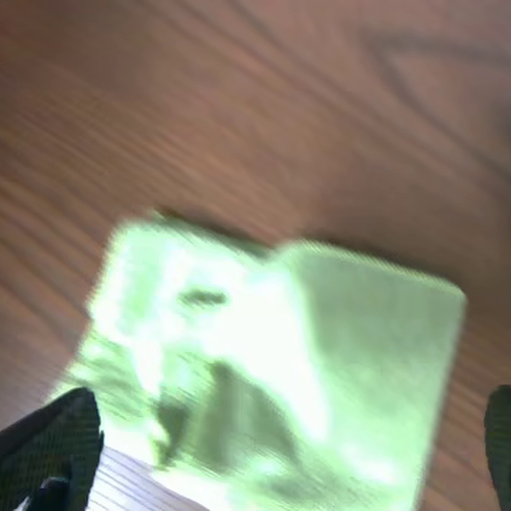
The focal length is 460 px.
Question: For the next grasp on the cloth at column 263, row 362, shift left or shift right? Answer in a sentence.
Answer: To center on the cloth at column 263, row 362, the arm must translate left.

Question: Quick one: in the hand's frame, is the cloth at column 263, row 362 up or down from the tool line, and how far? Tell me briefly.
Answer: The gripper should go 62 mm down.

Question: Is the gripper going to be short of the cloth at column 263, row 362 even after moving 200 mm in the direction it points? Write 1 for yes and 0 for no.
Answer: 0

